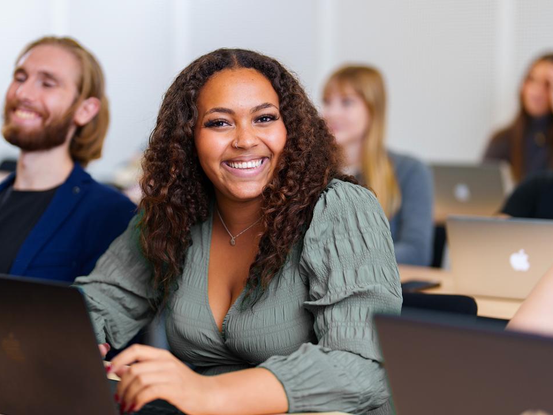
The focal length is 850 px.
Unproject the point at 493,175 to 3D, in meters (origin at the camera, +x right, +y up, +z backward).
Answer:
(1.04, 0.15, -4.07)

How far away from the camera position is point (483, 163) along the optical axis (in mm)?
5668

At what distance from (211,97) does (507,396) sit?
112 cm

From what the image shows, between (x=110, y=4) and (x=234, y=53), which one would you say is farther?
(x=110, y=4)

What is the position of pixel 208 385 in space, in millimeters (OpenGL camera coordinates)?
(-113, -295, -1399)

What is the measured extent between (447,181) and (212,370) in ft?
8.46

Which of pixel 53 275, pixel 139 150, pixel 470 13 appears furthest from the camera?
pixel 139 150

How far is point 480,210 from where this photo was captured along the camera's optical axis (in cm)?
413

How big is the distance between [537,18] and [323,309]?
483 cm

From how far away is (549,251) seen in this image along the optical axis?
99.4 inches

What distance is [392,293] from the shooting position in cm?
167

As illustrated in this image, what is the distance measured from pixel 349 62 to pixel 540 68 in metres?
1.90

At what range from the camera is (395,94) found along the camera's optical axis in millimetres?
6560

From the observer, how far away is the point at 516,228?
2.55 m

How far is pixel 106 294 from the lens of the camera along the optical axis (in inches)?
78.1

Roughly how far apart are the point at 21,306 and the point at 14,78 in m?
1.60

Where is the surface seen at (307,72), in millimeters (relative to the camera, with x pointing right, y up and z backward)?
(256, 1118, -7044)

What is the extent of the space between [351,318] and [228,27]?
20.3ft

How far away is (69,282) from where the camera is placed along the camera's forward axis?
246 centimetres

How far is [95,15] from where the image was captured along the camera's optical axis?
836cm

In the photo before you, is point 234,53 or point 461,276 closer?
point 234,53

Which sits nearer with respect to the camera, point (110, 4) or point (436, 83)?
point (436, 83)

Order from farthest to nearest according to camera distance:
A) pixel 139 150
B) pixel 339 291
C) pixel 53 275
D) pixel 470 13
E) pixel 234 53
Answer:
pixel 139 150 > pixel 470 13 > pixel 53 275 > pixel 234 53 > pixel 339 291
